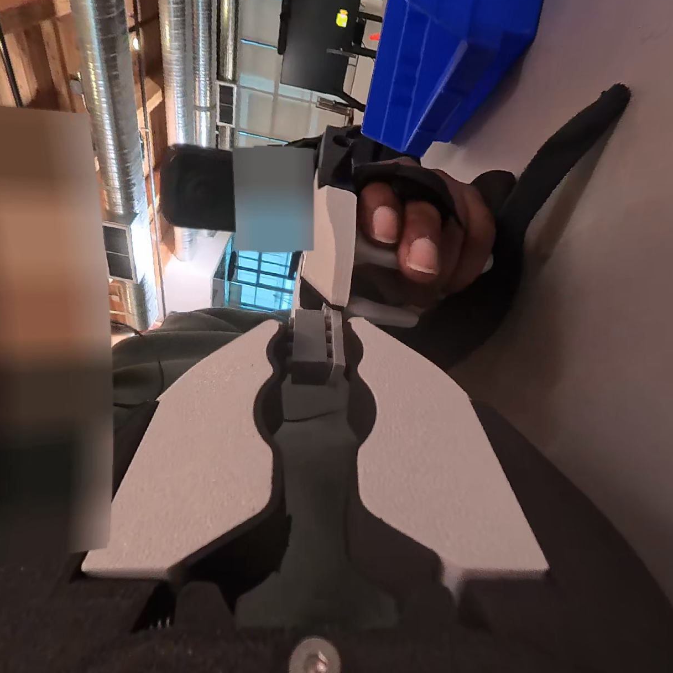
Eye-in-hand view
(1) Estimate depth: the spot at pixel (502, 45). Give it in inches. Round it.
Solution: Approximately 14 inches.
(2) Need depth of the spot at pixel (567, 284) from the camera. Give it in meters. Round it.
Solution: Depth: 0.23 meters.
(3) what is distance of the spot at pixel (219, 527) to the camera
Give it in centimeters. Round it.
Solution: 7 centimeters or so.
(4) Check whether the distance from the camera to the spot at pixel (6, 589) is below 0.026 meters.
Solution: no
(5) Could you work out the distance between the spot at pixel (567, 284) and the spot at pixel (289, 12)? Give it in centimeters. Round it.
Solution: Roughly 559 centimeters.
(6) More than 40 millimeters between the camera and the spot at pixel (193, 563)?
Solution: yes
